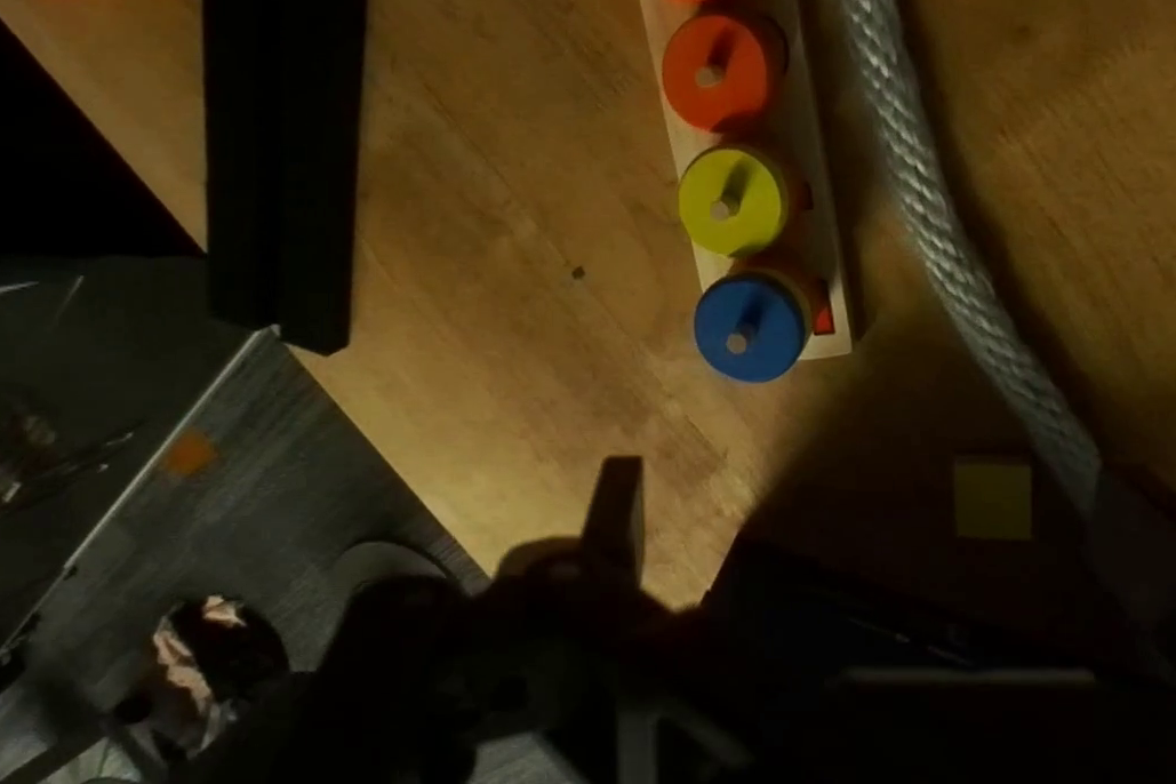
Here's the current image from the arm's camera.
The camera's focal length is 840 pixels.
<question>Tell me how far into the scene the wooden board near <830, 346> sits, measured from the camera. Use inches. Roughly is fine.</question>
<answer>~12 in</answer>
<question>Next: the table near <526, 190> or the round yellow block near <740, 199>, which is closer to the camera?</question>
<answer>the round yellow block</answer>
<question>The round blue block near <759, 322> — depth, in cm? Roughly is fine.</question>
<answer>~27 cm</answer>
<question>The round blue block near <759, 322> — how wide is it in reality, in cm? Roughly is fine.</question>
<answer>~4 cm</answer>
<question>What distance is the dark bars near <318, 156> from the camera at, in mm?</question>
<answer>~343 mm</answer>
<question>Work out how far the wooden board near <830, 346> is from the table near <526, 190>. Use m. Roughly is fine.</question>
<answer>~0.14 m</answer>
